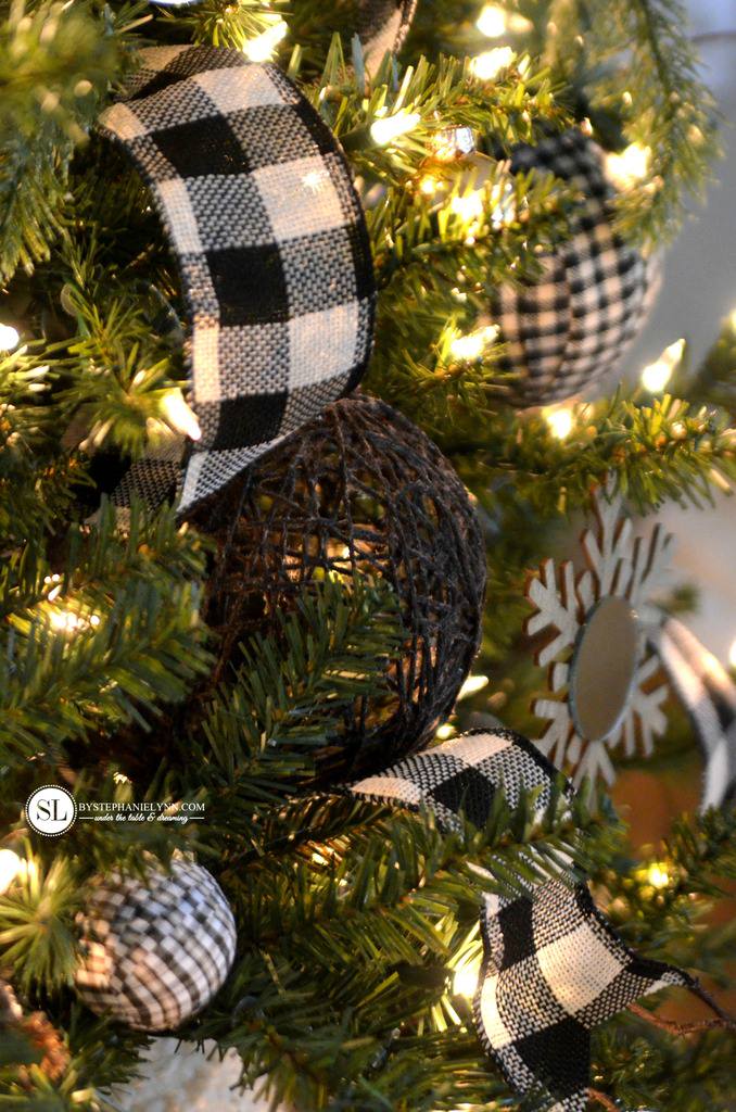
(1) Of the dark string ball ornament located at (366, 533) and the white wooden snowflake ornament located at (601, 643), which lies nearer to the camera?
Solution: the dark string ball ornament
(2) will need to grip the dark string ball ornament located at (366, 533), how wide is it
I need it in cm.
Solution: 8.8 cm
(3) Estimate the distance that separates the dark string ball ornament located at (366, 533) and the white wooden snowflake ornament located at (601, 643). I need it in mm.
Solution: 197 mm
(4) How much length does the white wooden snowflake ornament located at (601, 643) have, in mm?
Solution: 106 mm
